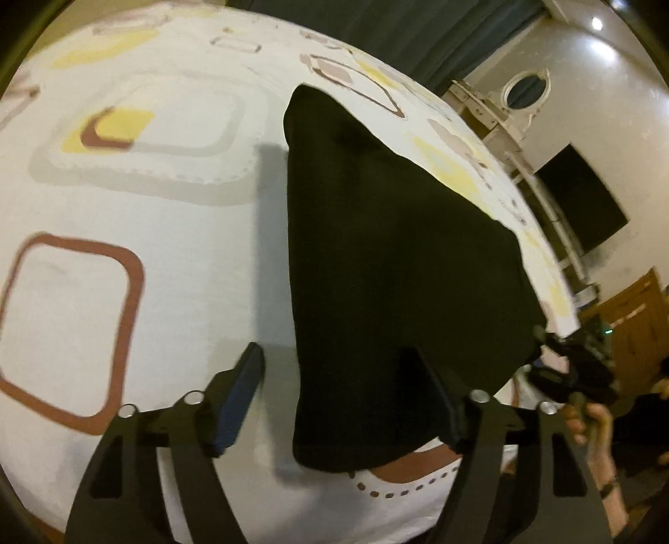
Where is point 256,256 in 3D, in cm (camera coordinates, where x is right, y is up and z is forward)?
(-4.8, 1.2, 14.5)

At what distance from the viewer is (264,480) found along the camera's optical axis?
8.9 cm

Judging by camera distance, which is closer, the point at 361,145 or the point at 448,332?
the point at 448,332

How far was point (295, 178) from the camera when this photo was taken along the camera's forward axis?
0.133m

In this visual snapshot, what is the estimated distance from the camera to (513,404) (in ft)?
0.678

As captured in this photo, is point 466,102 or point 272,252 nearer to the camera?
point 272,252

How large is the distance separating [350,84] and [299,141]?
1.428 ft

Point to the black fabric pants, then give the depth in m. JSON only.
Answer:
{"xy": [397, 260], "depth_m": 0.142}

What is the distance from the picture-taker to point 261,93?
9.76 inches

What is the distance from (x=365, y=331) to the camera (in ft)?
0.374

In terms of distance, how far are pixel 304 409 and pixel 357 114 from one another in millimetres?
392

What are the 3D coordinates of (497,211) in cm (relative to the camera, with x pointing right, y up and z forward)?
(36.0, 14.9, 48.4)

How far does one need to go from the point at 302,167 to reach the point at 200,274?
82 millimetres

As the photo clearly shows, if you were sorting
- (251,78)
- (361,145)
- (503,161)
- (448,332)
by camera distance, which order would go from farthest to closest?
(503,161), (251,78), (361,145), (448,332)

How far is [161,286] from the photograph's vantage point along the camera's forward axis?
0.108m

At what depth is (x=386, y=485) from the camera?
11.2 cm

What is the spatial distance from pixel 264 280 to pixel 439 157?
0.445 metres

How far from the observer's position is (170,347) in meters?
0.099
